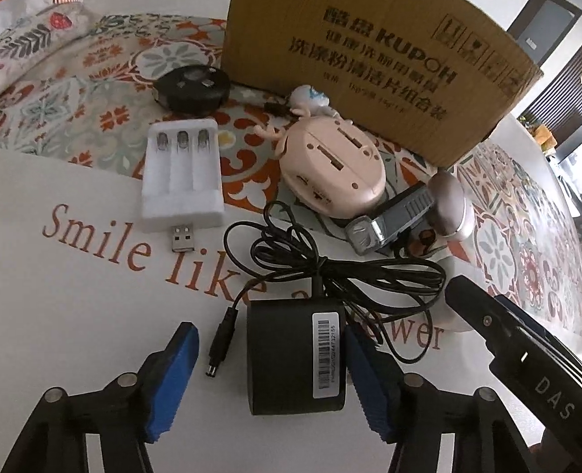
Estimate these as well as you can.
Depth comparison between the spot at pixel column 430, row 370 and the spot at pixel column 336, row 366: which is farther? Return JSON. Answer: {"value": "spot at pixel column 430, row 370"}
Distance from camera: which is greater, the black power adapter near column 295, row 355 or the spot at pixel column 111, row 441? Return JSON. Answer: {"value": "black power adapter near column 295, row 355"}
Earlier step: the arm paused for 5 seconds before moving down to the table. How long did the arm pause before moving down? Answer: 5 seconds
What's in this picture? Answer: A black gripper is over a table with a black block and bundled black cable, a white plug-like item, a round beige object and other small items, near a brown box on a floral cloth.
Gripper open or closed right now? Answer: Open
For the spot at pixel column 136, row 368 and the spot at pixel column 143, row 237, whose distance to the camera is larger? Return JSON. Answer: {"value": "spot at pixel column 143, row 237"}
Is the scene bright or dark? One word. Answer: Bright
